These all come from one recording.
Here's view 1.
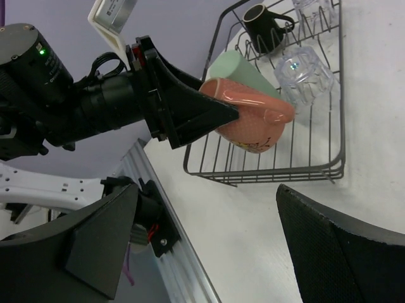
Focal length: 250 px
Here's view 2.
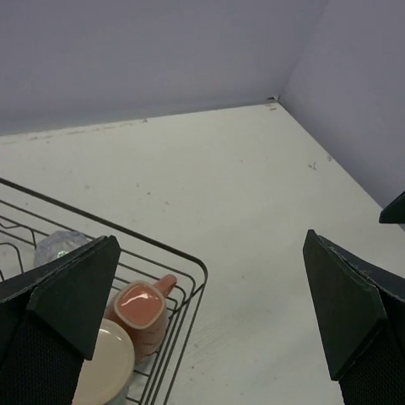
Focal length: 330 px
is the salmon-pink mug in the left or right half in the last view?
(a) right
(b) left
(b) left
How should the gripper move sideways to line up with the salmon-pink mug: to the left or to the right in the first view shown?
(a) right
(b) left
(a) right
